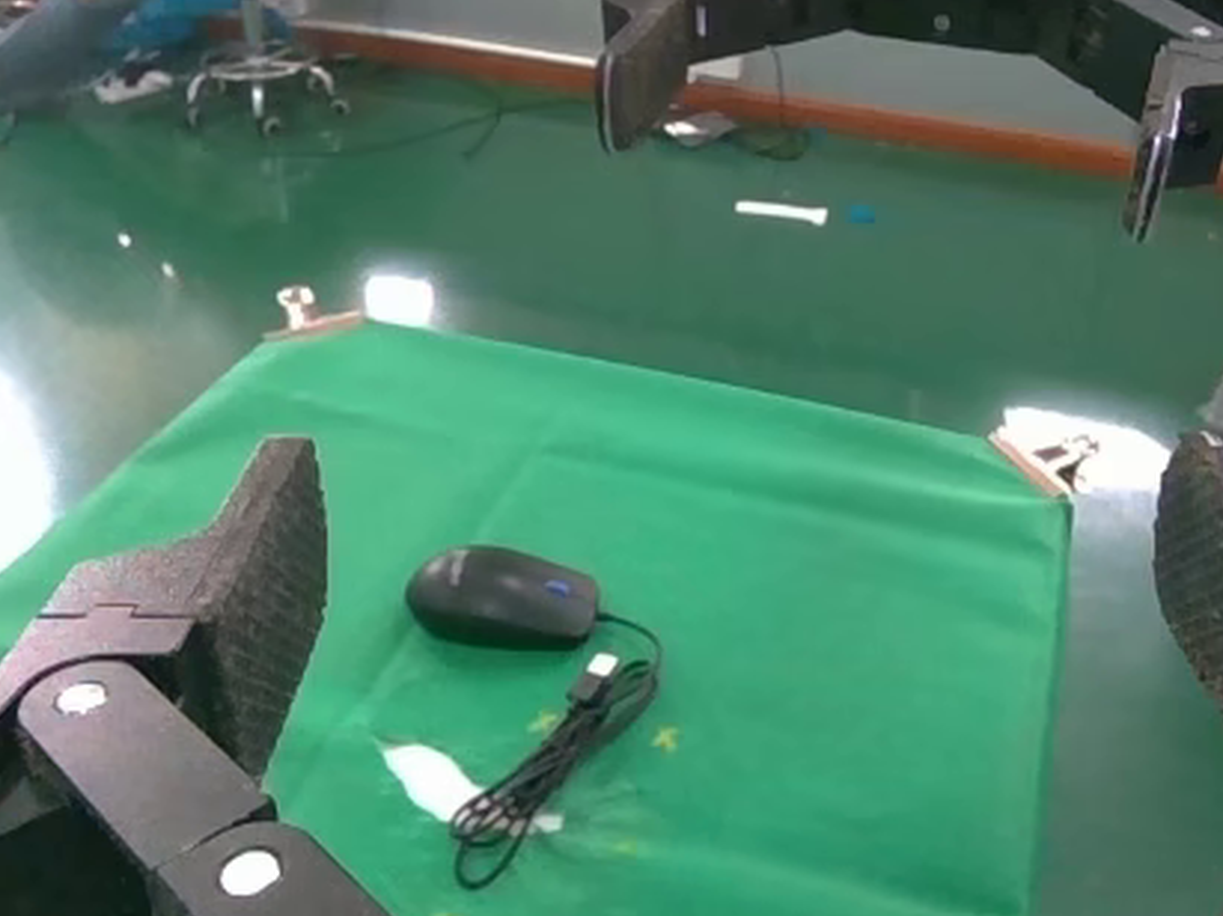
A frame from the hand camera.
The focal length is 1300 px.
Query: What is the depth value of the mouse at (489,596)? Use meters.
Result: 0.703 meters.
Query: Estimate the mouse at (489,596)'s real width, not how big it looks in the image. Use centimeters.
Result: 5.6 centimeters.
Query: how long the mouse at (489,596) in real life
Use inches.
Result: 4.0 inches.
